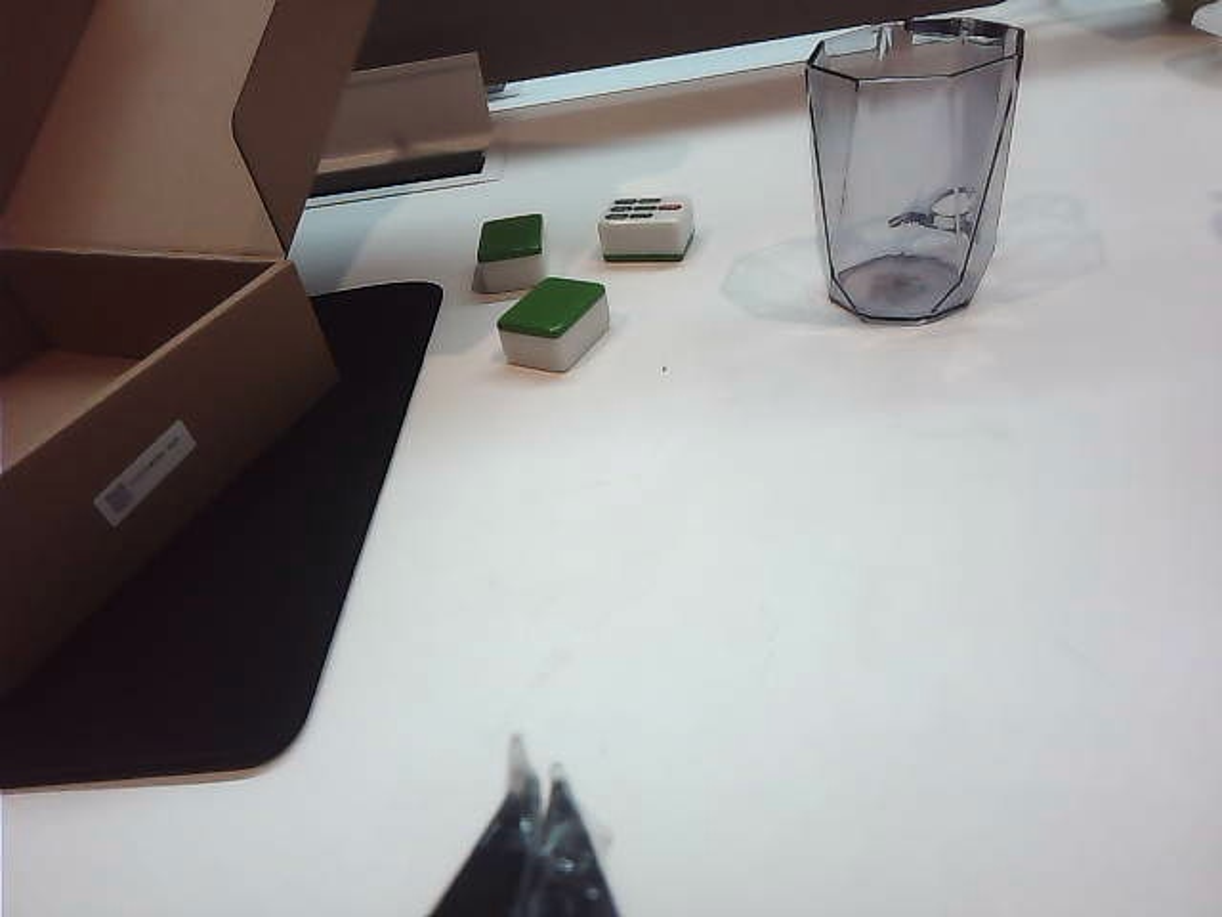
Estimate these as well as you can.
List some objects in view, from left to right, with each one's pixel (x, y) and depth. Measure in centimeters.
- brown cardboard box: [159, 157]; 41.2 cm
- black mat: [214, 656]; 27.1 cm
- clear glass cup: [913, 121]; 31.1 cm

